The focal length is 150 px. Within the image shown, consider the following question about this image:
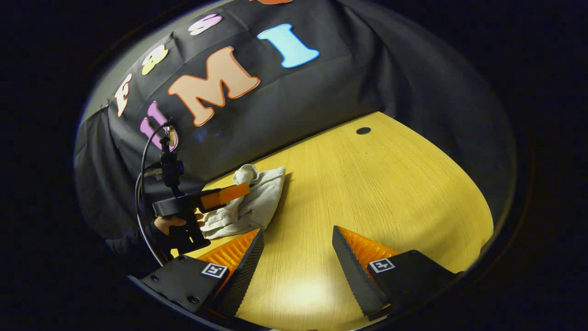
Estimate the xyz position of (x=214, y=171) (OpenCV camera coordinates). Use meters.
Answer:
(-0.430, 0.013, 0.714)

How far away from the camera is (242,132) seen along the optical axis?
625 mm

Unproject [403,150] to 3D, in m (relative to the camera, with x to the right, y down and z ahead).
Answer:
(0.288, -0.056, 0.315)

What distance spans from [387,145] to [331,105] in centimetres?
31.3

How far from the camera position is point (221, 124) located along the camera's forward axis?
0.586 metres

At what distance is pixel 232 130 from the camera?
613mm

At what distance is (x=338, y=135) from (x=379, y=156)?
0.235 metres

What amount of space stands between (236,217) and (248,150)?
1.352 ft

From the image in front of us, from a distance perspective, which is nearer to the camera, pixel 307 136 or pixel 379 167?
pixel 379 167

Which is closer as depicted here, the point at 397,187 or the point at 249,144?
the point at 397,187

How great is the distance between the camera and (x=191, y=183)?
0.726 m

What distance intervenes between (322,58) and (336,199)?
589mm

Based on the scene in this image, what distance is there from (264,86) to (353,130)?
41.7cm

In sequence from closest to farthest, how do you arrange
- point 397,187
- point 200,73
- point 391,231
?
point 391,231
point 397,187
point 200,73

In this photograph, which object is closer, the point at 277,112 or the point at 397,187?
the point at 397,187

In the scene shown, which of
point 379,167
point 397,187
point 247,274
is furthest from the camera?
point 379,167

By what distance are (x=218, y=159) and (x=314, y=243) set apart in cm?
63.7

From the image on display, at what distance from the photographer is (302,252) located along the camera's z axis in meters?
0.243

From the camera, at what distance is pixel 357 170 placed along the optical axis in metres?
0.348

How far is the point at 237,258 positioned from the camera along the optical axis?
0.089 metres

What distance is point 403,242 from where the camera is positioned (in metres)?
0.162

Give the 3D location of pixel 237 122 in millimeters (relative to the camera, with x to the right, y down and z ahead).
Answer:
(-255, -233, 598)

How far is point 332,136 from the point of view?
0.564m
